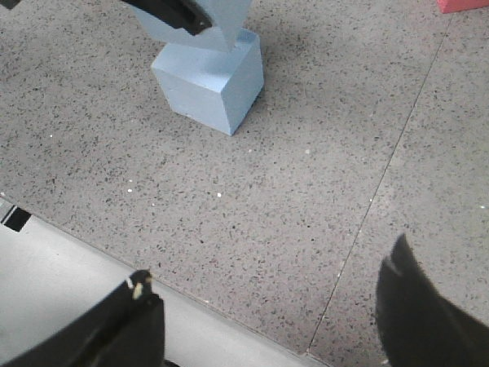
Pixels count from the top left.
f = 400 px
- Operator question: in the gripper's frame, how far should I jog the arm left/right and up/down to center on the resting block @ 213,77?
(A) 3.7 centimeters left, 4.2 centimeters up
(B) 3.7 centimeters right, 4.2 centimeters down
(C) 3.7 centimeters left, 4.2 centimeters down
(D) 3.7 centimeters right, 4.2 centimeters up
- A
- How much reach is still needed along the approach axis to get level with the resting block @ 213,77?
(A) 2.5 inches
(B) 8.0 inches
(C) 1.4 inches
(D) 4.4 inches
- B
